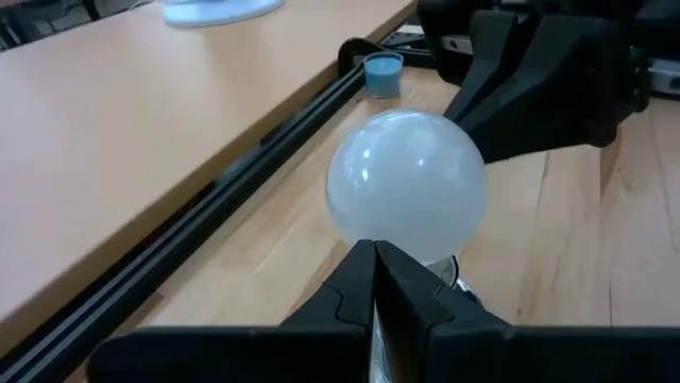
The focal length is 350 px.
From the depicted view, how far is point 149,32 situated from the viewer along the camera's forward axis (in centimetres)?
76.2

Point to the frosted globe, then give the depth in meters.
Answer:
(409, 184), 0.114 meters

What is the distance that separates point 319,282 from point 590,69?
0.662 feet

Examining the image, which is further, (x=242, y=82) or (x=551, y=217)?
(x=242, y=82)

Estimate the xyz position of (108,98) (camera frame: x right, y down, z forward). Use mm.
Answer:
(-354, -145, 516)

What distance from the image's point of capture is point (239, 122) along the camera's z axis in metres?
0.426

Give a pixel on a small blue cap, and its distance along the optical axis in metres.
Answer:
[383,72], 0.437 metres

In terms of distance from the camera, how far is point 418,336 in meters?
0.062

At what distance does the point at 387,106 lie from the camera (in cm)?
43.7

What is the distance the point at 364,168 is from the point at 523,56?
0.339 ft

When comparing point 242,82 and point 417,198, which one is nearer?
point 417,198

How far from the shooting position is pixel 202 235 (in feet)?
0.954

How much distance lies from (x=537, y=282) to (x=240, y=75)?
490mm

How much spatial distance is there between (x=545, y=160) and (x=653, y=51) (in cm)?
22.4

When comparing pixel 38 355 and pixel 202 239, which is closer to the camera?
pixel 38 355

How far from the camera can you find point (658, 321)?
8.39 inches

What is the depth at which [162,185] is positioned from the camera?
0.345m

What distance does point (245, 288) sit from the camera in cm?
25.5

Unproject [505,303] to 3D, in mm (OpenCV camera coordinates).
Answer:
(109, 73, 230)
